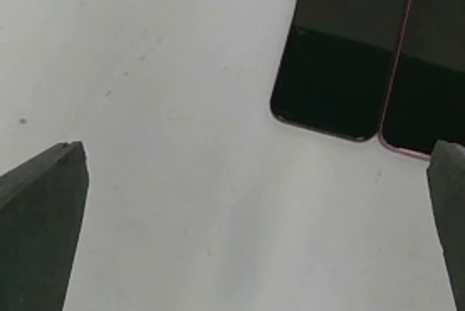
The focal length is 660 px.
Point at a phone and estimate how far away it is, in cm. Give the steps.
Position in the image: (333, 76)
Endpoints: (292, 17), (397, 43)
Apparent size = √((397 − 292)² + (43 − 17)²) = 108 px
Physical size ≈ 7.0 cm
Depth = focal length × physical size ÷ apparent size = 660 × 7.0 ÷ 108 = 42.8 cm
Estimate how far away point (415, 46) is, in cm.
43.0
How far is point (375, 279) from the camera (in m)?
0.393
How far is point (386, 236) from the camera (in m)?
0.400
